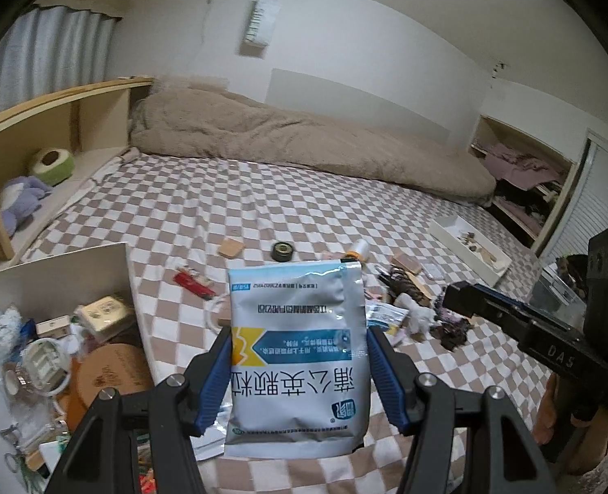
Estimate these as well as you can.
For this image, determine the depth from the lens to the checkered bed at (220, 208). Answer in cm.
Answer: 61.9 cm
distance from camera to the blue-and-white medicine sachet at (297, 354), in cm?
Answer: 10.3 cm
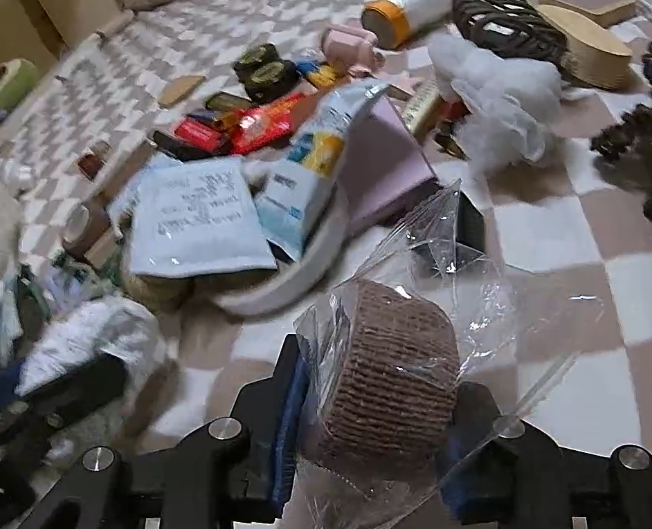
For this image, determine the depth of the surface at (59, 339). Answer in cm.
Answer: 14.7 cm
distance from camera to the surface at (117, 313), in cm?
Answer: 15.8 cm
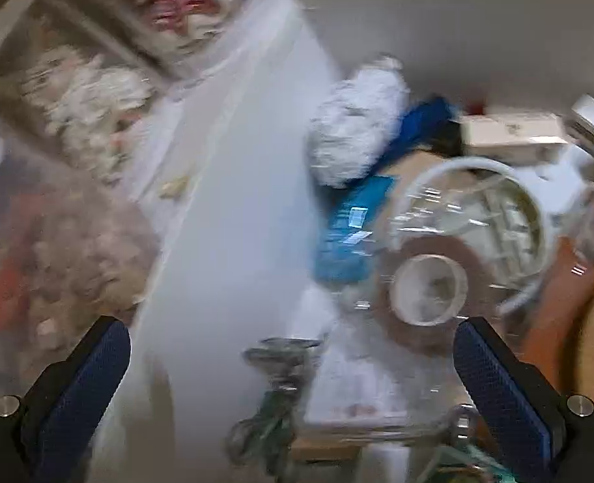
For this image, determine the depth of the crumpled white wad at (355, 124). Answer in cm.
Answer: 19.7 cm
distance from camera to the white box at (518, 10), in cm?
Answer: 15.0 cm
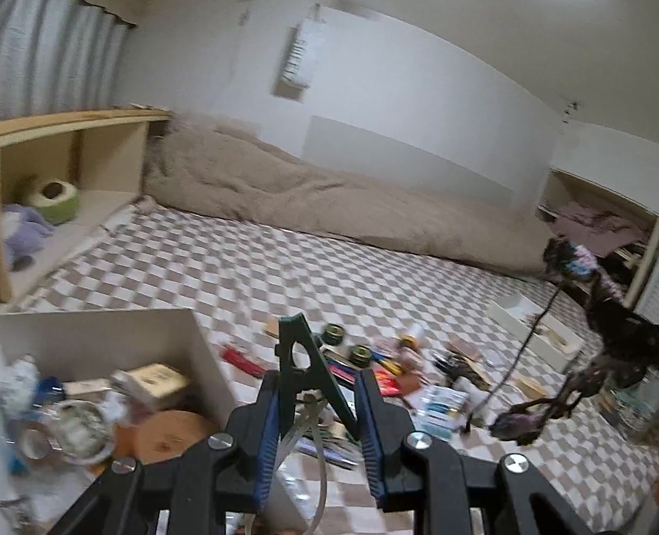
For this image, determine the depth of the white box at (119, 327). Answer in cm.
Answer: 31.3 cm
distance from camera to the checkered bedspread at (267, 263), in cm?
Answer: 83.0 cm
